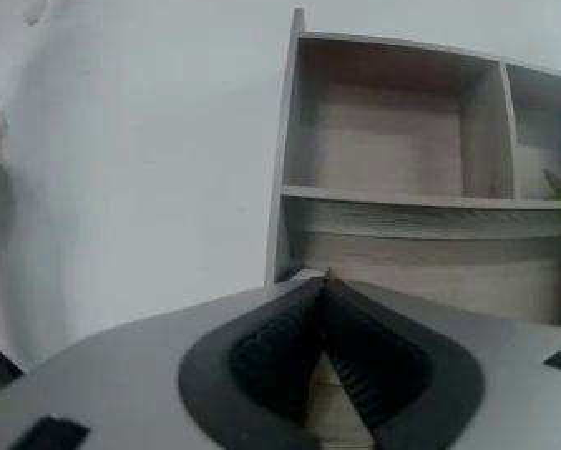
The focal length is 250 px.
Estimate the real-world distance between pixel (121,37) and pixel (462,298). That's roughly 95.2 cm.
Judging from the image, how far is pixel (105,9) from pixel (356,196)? About 85.9 cm apart.
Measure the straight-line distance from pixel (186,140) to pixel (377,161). Roughly 35.8 cm.
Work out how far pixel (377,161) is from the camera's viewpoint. About 39.3 cm.
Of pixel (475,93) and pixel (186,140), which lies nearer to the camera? Pixel (475,93) is closest.
